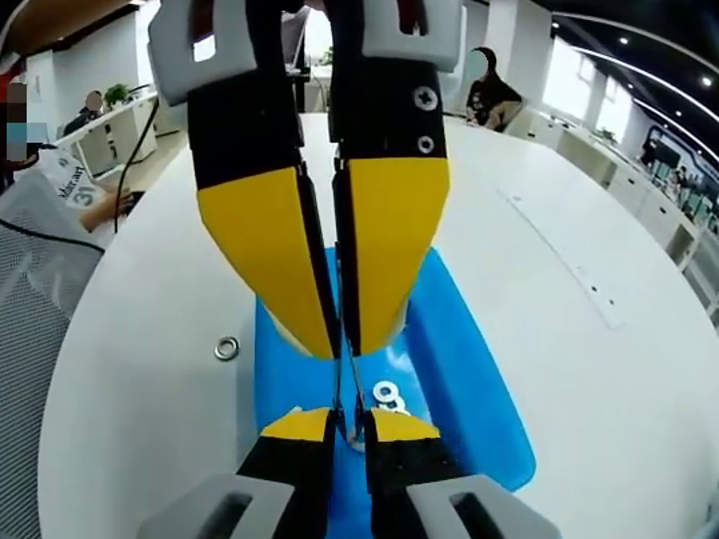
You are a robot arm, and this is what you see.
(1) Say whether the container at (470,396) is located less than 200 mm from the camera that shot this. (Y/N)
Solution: Y
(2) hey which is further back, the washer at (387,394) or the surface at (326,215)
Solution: surface at (326,215)
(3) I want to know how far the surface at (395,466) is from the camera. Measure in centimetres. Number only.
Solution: 6.4
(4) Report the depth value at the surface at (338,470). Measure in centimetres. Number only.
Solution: 12.8
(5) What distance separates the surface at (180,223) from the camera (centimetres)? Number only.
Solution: 28.7
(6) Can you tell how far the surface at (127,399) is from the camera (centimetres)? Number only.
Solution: 13.4
